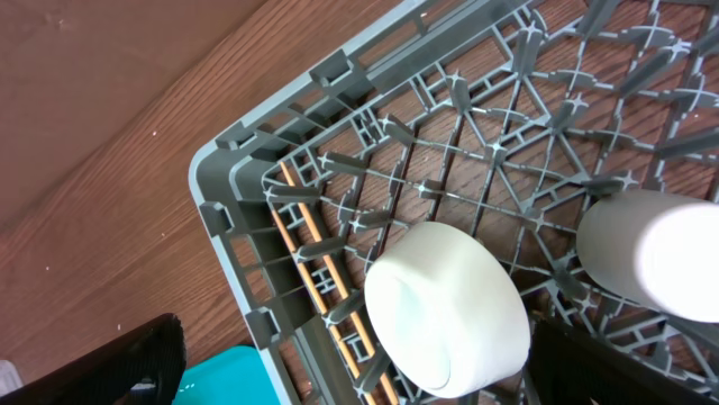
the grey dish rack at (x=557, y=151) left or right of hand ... right
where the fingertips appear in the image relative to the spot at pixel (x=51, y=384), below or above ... above
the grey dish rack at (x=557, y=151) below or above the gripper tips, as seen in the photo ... above
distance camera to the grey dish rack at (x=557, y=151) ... 29 centimetres
